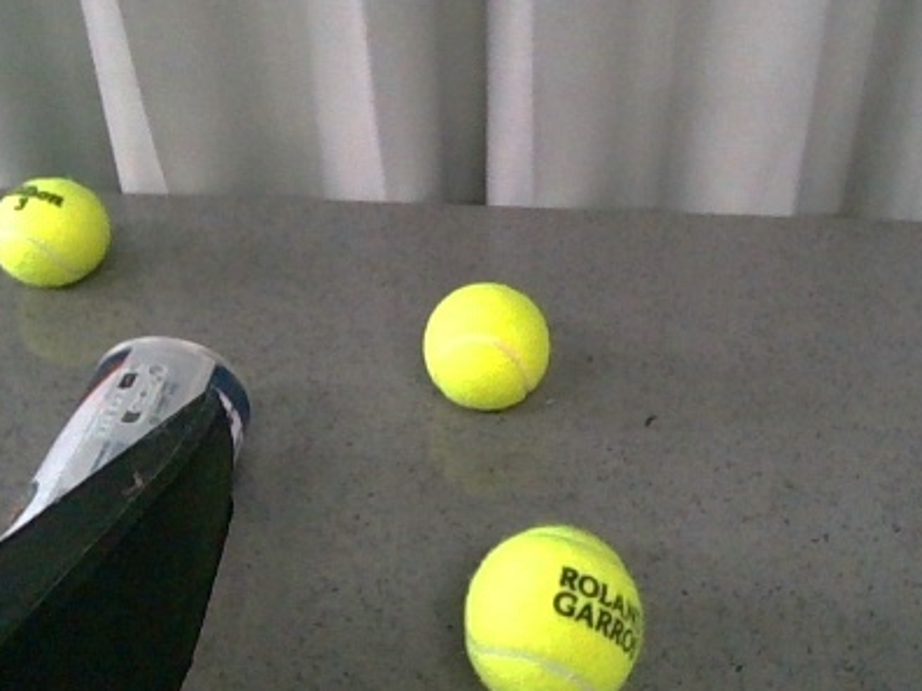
Does the can seen at 145,379 appear on the right-hand side relative to the gripper?
1: Yes
2: No
Answer: 2
How far above or below the gripper's pointing line does the ball seen at 556,624 sit in the in-hand camera?
1: 22.1 centimetres up
2: 22.1 centimetres down
Answer: 2
